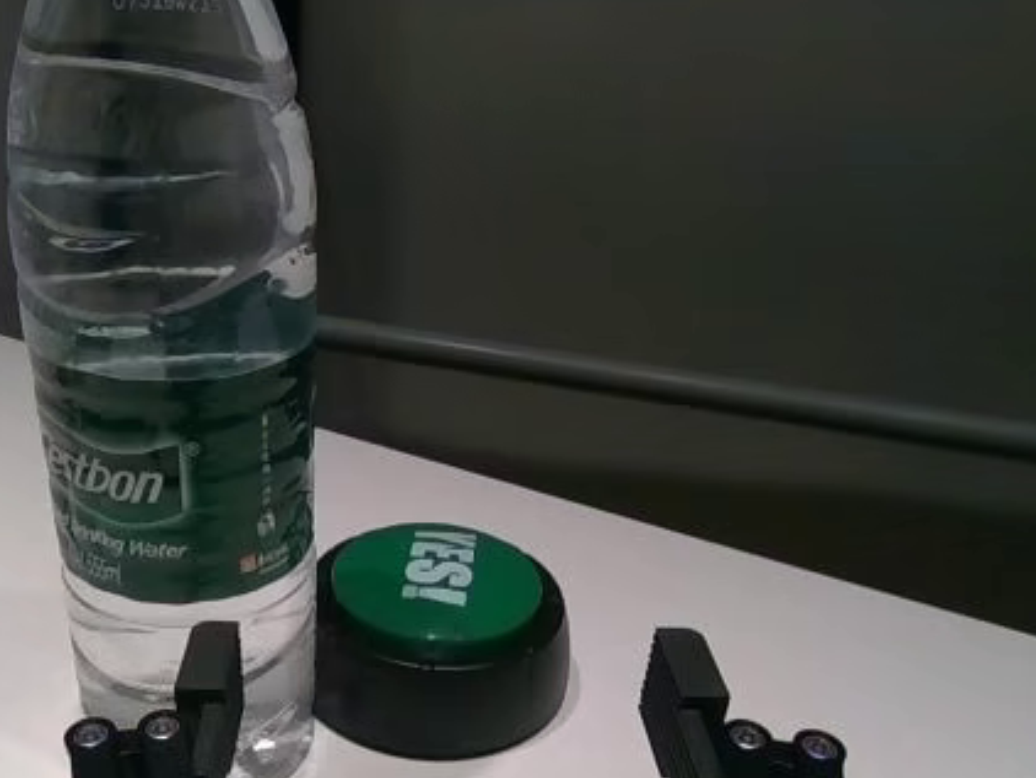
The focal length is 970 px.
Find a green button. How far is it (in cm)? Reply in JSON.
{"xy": [438, 590], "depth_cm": 29.0}
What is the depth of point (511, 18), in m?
0.765
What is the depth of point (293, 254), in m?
0.198
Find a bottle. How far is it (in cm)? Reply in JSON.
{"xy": [160, 141], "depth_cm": 17.5}
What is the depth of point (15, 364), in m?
0.531
